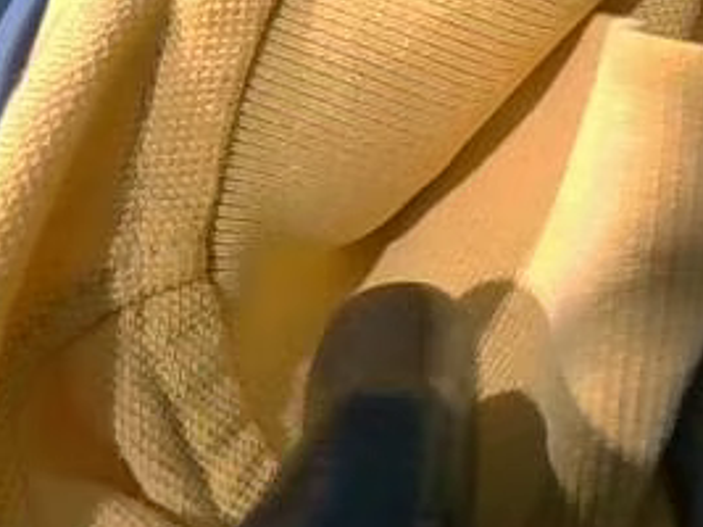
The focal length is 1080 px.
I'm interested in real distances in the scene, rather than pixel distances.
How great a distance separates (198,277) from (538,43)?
42 mm

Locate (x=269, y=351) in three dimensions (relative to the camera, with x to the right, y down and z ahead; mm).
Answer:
(-9, 9, 116)

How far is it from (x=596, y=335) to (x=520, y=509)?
16mm

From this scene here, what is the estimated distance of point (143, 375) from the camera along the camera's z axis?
0.363 feet

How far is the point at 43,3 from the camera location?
1.208ft

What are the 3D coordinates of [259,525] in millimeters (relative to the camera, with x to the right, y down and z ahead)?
(-6, 17, 70)

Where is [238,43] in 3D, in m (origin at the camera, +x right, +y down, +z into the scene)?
(-0.011, -0.021, 0.107)

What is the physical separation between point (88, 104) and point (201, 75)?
0.011 m

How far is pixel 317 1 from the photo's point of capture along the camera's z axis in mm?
109

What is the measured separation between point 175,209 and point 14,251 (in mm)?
16

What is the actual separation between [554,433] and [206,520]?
0.130 ft

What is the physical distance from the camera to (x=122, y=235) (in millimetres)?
109

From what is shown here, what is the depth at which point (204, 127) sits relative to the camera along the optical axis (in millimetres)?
109

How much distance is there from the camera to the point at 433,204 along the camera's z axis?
11.9 cm

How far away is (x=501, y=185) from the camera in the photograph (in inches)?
4.51

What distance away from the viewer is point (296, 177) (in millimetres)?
113

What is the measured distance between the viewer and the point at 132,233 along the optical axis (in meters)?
0.109
